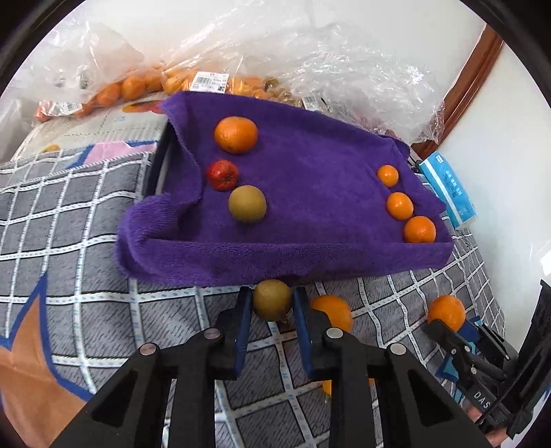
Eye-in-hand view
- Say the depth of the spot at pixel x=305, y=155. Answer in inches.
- Somewhere near 9.1 in.
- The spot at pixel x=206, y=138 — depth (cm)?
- Approximately 19.0 cm.
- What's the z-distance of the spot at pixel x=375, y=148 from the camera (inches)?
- Somewhere near 11.4 in.
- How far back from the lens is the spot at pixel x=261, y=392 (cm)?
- 9.9 cm or so.
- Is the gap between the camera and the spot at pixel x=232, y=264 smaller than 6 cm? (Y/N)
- N
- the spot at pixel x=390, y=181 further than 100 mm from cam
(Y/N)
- Y
